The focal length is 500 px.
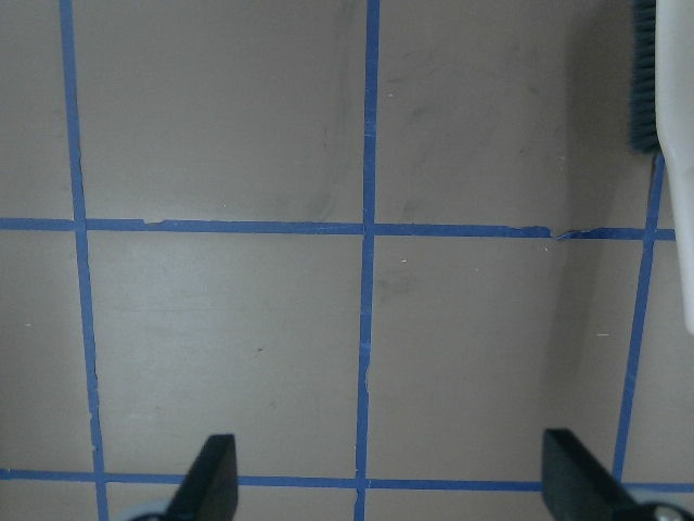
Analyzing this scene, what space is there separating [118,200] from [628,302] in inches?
17.62

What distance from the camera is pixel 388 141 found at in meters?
0.413

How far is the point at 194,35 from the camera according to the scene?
1.305 ft

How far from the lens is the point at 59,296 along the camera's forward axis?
440 millimetres

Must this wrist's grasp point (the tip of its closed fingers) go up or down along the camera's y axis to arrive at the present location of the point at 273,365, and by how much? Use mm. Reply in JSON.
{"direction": "down", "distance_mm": 37}

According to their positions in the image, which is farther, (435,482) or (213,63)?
(435,482)

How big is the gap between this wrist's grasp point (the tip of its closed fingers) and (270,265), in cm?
29.1

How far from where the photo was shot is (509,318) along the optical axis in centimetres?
44.1

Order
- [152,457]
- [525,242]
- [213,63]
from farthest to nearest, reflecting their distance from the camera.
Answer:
[152,457] → [525,242] → [213,63]

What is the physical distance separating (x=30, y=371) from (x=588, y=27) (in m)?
0.561

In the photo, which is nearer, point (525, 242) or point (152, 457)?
point (525, 242)

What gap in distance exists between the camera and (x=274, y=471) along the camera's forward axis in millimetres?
471

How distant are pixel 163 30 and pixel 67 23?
0.076 meters

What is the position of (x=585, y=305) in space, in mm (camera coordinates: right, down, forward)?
(203, 42, 438)

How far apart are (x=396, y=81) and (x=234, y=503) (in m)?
0.342

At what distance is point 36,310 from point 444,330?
361mm

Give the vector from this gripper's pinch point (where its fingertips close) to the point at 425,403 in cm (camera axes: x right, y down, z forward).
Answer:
(5.5, 7.3, 29.7)

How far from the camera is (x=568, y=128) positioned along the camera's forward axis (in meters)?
0.410

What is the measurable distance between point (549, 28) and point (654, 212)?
0.176 metres

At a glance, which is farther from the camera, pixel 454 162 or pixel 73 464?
pixel 73 464

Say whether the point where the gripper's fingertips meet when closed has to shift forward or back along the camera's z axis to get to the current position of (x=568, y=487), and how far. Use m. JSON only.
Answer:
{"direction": "back", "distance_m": 0.032}

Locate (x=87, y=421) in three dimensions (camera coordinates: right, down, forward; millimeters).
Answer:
(-247, 152, 463)

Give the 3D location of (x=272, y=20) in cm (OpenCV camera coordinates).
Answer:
(-6.4, -18.7, 39.5)

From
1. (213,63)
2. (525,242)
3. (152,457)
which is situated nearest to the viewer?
(213,63)

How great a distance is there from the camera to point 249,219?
1.397 feet

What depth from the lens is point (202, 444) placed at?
466 millimetres

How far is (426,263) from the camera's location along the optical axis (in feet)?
1.417
